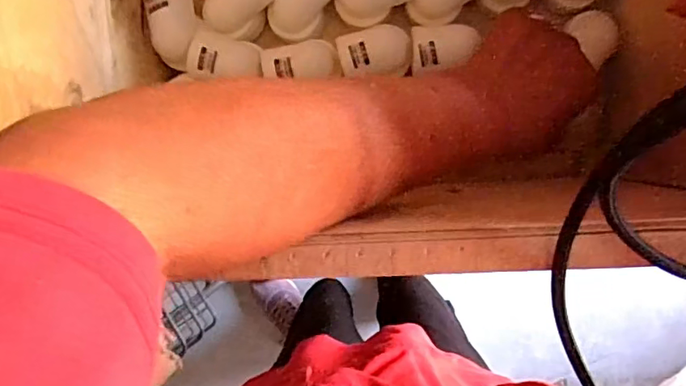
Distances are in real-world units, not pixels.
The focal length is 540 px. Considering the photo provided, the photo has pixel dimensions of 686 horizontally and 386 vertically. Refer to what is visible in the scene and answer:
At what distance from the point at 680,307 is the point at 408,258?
109.8 cm

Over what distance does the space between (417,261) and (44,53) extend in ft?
0.735

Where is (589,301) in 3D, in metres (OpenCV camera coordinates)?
(0.513, 0.226, 1.105)

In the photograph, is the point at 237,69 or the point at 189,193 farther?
the point at 237,69

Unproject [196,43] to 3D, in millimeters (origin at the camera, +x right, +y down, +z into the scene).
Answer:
(-103, -105, 388)

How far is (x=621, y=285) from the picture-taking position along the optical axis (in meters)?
1.089

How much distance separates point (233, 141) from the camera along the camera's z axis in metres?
0.166

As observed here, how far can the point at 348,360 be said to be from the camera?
35.8 cm

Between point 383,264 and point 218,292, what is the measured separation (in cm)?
91.5

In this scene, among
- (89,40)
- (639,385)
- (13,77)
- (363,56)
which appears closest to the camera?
(13,77)

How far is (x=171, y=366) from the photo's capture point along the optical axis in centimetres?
42.0

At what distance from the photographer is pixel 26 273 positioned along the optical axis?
0.383 feet

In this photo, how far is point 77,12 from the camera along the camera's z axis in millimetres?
325

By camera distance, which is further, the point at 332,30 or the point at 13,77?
the point at 332,30

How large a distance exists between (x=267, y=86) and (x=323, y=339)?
0.243m

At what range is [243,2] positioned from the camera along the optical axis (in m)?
0.397

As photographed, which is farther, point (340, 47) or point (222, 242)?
point (340, 47)

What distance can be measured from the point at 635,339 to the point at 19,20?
1.189 metres

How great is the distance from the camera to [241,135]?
0.169 meters

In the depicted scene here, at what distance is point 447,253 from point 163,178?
11.6cm

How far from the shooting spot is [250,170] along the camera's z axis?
0.551 feet

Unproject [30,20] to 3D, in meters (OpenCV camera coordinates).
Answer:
(-0.158, -0.087, 0.281)

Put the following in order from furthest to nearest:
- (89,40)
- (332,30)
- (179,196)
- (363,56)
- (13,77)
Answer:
1. (332,30)
2. (363,56)
3. (89,40)
4. (13,77)
5. (179,196)
